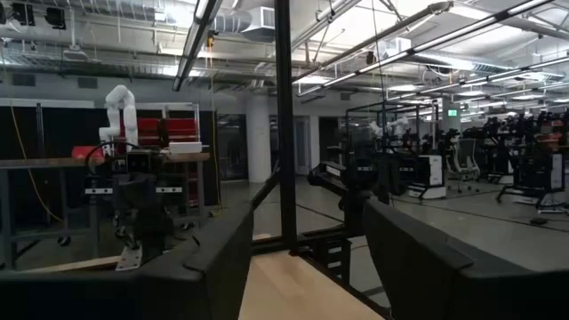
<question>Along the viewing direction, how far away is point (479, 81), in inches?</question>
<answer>Close to 199.0 in.</answer>
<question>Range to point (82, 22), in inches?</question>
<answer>I'd say 141.9 in.</answer>
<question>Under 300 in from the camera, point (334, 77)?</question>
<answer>Yes.</answer>
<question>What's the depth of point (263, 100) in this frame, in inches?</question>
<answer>204.6 in.</answer>
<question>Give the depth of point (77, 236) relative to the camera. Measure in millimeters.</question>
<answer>It's 2995 mm away.</answer>
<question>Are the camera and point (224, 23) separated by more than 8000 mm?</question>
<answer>No.</answer>
